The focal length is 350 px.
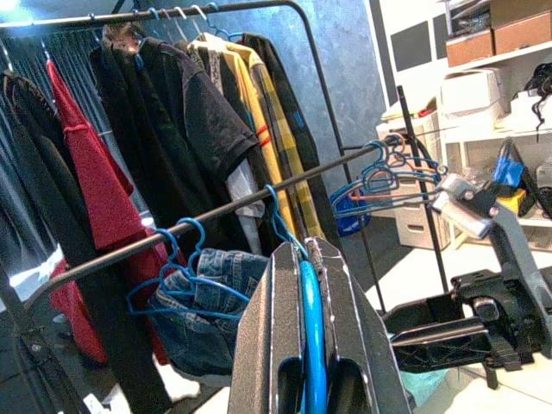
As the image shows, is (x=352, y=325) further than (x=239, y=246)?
No

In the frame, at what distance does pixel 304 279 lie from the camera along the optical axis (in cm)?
8.4

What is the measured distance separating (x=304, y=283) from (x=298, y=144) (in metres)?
0.802

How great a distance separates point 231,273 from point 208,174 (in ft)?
0.907

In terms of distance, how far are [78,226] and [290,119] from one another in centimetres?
52.4

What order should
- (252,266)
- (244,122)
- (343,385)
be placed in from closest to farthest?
(343,385) < (252,266) < (244,122)

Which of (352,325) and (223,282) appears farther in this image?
(223,282)

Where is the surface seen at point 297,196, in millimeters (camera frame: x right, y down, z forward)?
(46, -25, 846)

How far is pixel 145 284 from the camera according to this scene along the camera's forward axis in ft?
2.052

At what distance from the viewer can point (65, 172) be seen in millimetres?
601

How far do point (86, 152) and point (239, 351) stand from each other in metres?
0.647

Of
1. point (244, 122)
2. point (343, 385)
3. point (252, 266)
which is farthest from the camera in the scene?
point (244, 122)

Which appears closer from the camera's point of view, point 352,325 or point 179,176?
point 352,325

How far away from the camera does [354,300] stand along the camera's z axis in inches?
3.09

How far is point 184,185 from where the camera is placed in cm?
76.0

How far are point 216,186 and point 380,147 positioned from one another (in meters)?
0.451

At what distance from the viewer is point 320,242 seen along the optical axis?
9.8 centimetres

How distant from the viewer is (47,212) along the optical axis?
1.904ft

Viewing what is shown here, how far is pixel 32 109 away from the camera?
58.7cm

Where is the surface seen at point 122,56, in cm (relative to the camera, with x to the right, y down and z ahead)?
(-32.9, -31.9, 74.1)

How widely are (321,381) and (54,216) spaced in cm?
64.3

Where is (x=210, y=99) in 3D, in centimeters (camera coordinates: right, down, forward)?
(-14.3, -22.6, 73.8)

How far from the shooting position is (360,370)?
0.064 m
